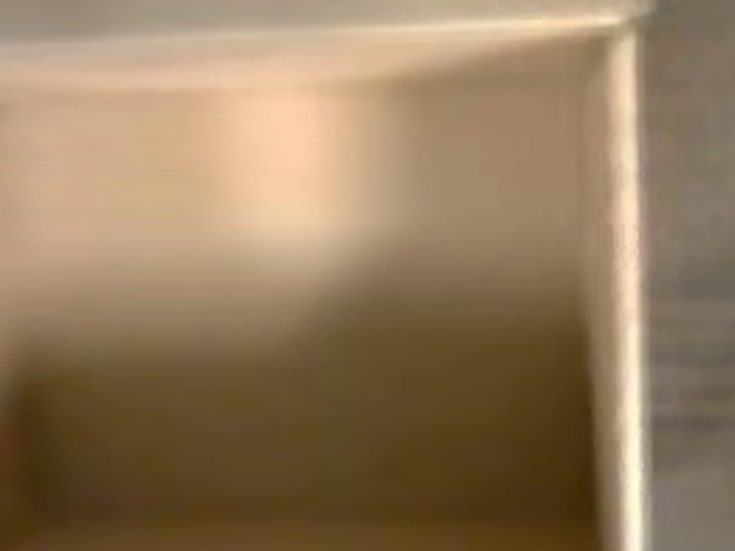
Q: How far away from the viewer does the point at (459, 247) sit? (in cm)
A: The depth is 28.0 centimetres.
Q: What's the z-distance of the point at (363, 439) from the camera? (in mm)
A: The camera is 295 millimetres from the point at (363, 439).
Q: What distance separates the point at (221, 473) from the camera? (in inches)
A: I'd estimate 12.1 inches.
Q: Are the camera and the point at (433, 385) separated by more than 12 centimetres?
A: Yep.
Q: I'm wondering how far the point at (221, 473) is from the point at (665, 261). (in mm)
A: Looks like 157 millimetres.
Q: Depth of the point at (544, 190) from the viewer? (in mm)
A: It's 272 millimetres away.
